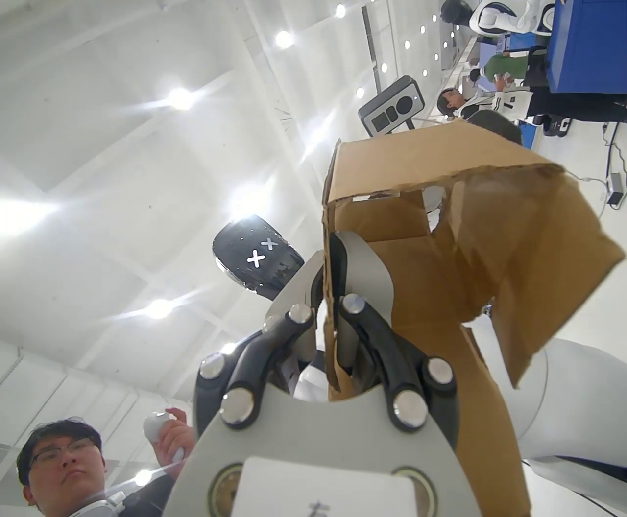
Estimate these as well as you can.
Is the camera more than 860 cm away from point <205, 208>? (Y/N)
N
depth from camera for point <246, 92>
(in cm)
350.6 cm from the camera.
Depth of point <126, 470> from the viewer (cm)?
It's roughly 322.1 cm from the lens.
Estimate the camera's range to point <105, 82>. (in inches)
About 98.0 in from the camera.
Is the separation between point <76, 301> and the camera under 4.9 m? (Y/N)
Y
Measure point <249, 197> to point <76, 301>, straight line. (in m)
I'd say 2.835 m.
